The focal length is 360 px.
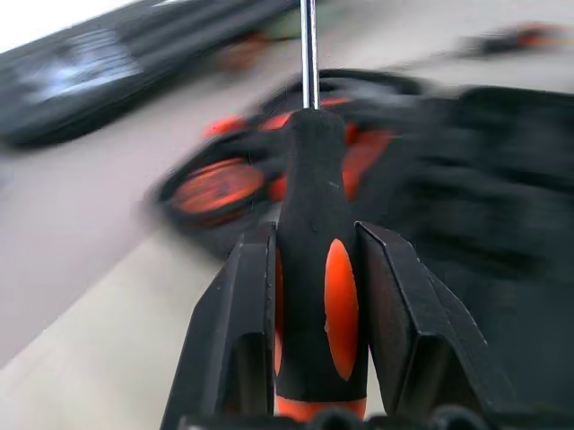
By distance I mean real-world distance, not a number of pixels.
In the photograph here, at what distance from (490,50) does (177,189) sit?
15.21 inches

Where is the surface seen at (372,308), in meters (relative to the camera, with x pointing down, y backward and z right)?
(0.020, -0.076, 0.019)

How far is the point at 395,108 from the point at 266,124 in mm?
107

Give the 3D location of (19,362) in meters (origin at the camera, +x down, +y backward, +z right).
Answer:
(0.080, -0.194, -0.148)

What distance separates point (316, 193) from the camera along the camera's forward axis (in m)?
0.090

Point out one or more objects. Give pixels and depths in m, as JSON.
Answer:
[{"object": "black-and-orange screwdriver", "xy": [314, 270], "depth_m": 0.079}]

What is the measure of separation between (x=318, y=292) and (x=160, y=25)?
51.8cm

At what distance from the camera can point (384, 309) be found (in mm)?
70

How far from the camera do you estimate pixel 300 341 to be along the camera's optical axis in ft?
0.250

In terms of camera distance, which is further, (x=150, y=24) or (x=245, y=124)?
(x=150, y=24)

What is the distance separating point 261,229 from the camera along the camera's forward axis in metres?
0.089

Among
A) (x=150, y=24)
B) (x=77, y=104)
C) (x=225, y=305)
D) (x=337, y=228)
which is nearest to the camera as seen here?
(x=225, y=305)

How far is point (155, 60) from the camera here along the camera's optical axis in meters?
0.427

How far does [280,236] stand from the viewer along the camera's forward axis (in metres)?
0.088

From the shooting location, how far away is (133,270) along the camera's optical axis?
227mm

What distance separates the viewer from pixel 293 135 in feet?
0.336

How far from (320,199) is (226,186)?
0.157m

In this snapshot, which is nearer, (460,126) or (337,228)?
(337,228)
